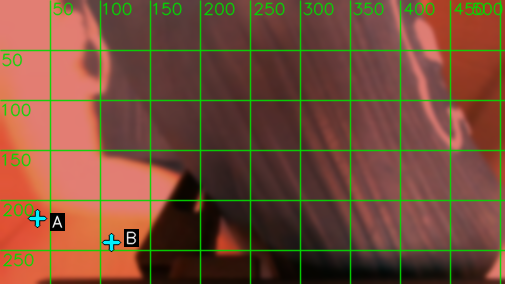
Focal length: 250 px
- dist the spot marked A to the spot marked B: 7.1 centimeters
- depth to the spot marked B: 21.8 centimeters
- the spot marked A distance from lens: 22.1 centimeters
